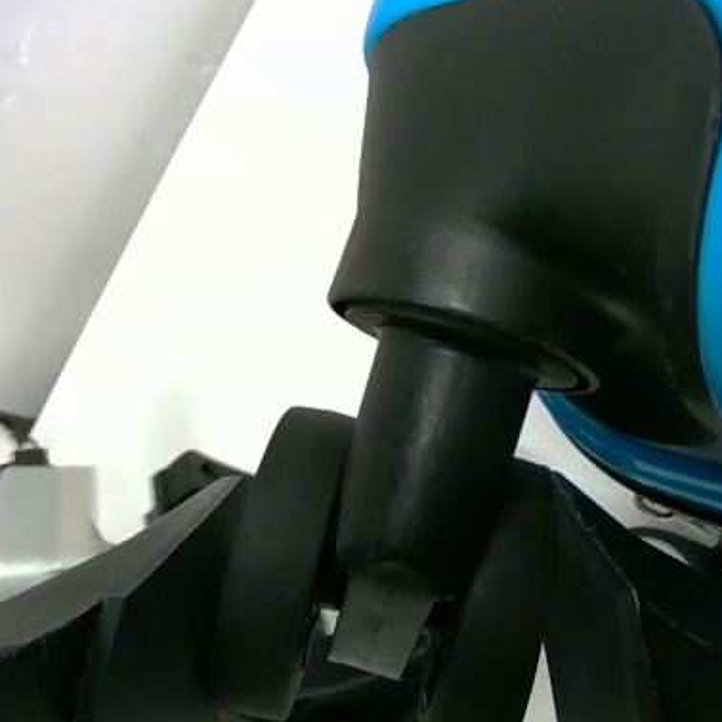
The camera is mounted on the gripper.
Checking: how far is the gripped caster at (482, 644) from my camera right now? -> about 0.106 m
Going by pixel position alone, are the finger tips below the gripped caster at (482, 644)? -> no
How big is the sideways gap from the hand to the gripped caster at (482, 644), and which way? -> right: 0.014 m
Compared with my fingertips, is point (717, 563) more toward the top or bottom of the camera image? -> bottom
